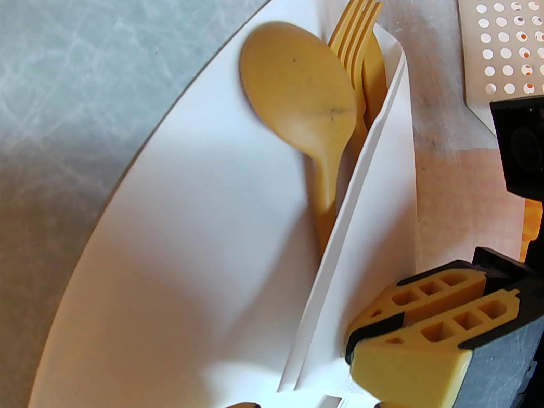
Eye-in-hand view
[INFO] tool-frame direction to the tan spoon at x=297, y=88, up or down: up
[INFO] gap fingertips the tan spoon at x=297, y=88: 0.09 m
